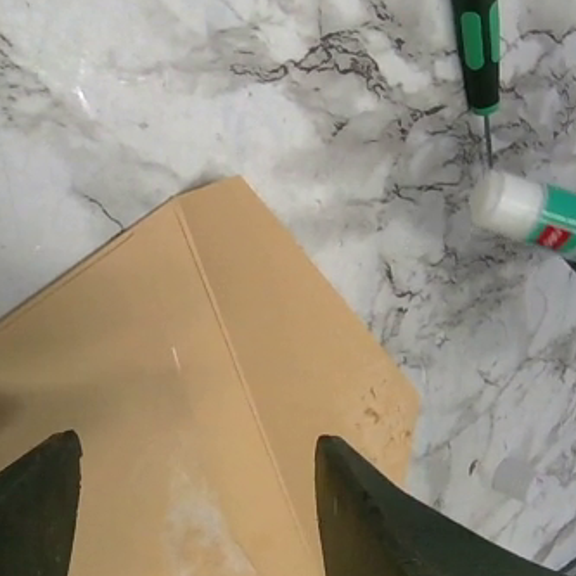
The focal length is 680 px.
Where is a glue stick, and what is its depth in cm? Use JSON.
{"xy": [554, 218], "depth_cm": 20.5}
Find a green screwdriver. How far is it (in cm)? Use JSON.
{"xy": [469, 14], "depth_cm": 22.3}
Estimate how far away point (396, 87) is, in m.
0.221
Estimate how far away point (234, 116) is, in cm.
17.9
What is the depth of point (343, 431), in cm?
26.1
